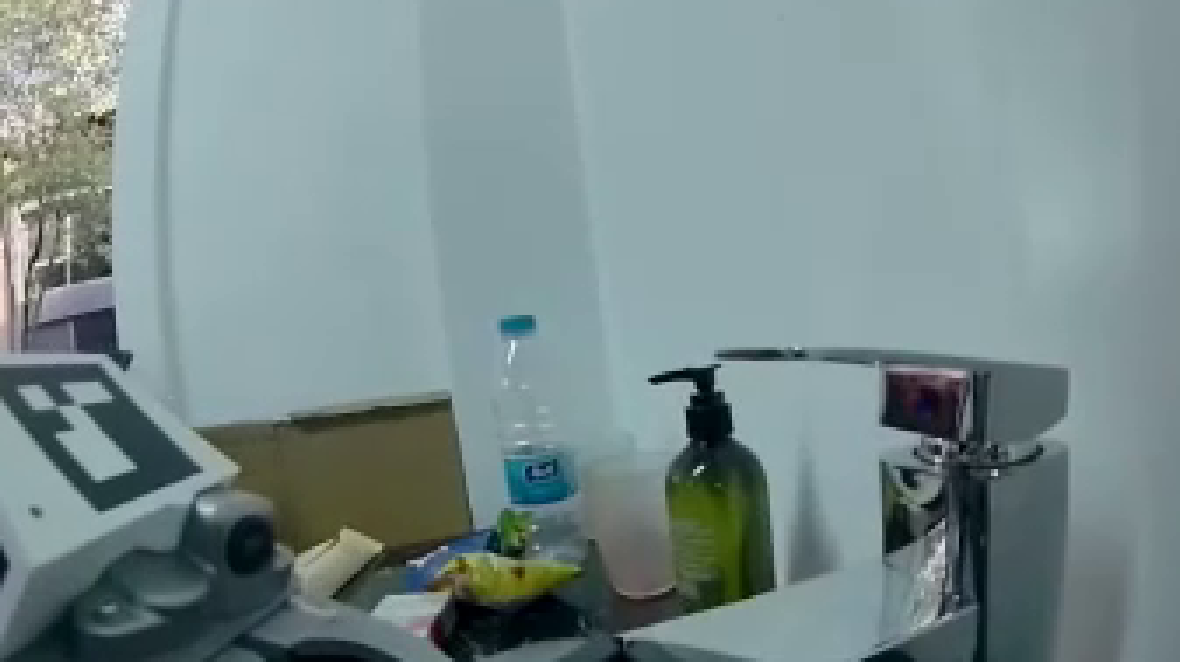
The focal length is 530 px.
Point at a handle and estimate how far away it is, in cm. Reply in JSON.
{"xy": [971, 401], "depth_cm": 11.8}
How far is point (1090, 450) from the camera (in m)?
0.153
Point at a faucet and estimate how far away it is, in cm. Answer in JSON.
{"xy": [978, 485], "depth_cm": 12.0}
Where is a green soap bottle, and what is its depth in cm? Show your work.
Location: (712, 488)
Edge pixels: (665, 493), (766, 480)
Apparent size = √((766 − 665)² + (493 − 480)²) = 102 px
True size ≈ 5.6 cm
Distance from the camera = focal length × true size ÷ apparent size = 530 × 5.6 ÷ 102 = 29.1 cm
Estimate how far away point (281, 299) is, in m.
0.814
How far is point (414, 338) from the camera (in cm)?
87.2
